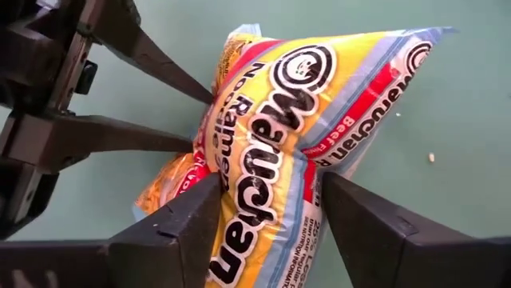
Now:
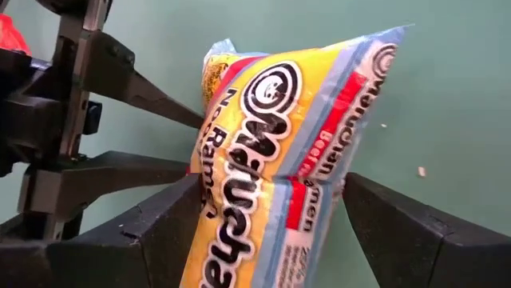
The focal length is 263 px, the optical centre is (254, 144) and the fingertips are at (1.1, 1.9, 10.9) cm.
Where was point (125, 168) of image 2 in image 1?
[122, 128]
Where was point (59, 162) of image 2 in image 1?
[48, 112]
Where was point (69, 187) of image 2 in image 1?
[59, 138]
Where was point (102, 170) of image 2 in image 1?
[98, 126]
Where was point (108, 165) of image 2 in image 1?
[102, 122]
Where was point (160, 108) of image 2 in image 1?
[166, 73]
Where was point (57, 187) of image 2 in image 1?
[45, 136]
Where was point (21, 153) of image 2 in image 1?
[9, 92]
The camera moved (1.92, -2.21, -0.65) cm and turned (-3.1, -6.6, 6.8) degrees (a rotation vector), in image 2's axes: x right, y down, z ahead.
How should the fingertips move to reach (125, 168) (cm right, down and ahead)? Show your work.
Match in image 1: (122, 128)
Lens distortion: small
With the camera's turn undone = (122, 128) rotated by (3.1, 6.6, -6.8) degrees = (156, 128)
Shift in y = 128 - 168 = -40 px
Pixels from centre = 128 - 144 = -16 px
Depth = (focal length * move down - pixels from centre * move ahead) / shift = (263 * (-2.21) - (-16) * (-0.65)) / (-40) = (-581.23 - 10.4) / (-40) = -591.63 / (-40) = 14.8 cm
Right of the camera = (x - centre x) * depth / focal length = (125 - 254) * 14.8 / 263 = -7.3 cm
Down from the camera = (y - centre y) * depth / focal length = (168 - 144) * 14.8 / 263 = 1.4 cm
Offset = (right, down, depth) - fingertips = (-7.3, 1.4, 14.8) - (1.1, 1.9, 10.9) = (-8.4, -0.5, 3.9) cm
Between the fingers? no
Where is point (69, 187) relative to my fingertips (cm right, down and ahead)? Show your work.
Match in image 1: (59, 138)
Lens distortion: small
With the camera's turn undone = (59, 138) rotated by (3.1, 6.6, -6.8) degrees = (102, 144)
Shift in y = 144 - 187 = -43 px
Pixels from centre = 144 - 144 = 0 px
Depth = (focal length * move down - pixels from centre * move ahead) / shift = (263 * (-2.21) - 0 * (-0.65)) / (-43) = (-581.23 - 0) / (-43) = -581.23 / (-43) = 13.5 cm
Right of the camera = (x - centre x) * depth / focal length = (69 - 254) * 13.5 / 263 = -9.5 cm
Down from the camera = (y - centre y) * depth / focal length = (187 - 144) * 13.5 / 263 = 2.2 cm
Offset = (right, down, depth) - fingertips = (-9.5, 2.2, 13.5) - (1.1, 1.9, 10.9) = (-10.6, 0.3, 2.6) cm
Between the fingers? no
